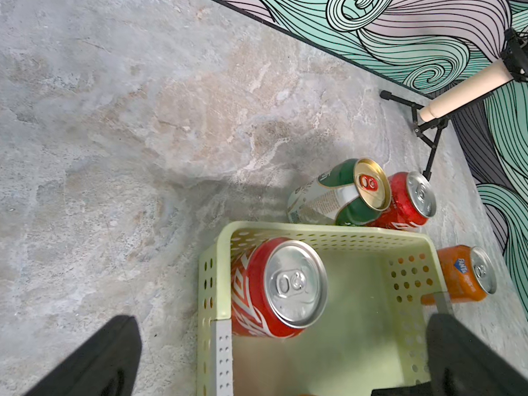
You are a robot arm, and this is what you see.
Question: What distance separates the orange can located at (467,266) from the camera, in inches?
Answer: Somewhere near 14.2 inches.

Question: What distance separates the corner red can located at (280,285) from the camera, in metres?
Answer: Depth: 0.203 metres.

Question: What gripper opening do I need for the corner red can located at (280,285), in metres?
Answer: Just about 0.070 metres.

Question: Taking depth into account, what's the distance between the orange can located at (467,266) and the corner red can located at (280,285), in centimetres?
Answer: roughly 27.8 centimetres

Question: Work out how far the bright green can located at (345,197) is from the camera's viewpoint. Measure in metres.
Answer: 0.300 metres, roughly.

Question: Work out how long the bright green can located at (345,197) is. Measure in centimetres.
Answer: About 11.1 centimetres.

